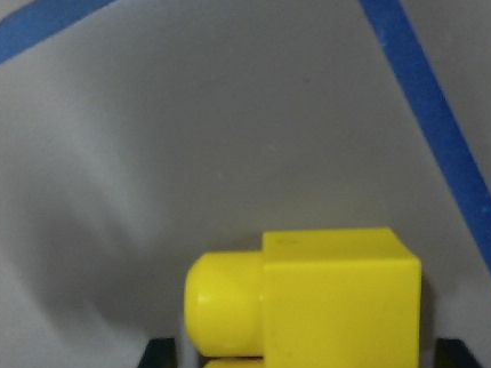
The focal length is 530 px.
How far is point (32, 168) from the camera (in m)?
0.152
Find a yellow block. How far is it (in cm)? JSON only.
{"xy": [323, 304], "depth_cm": 12.6}
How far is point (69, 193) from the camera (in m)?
0.154
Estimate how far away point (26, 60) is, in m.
0.148
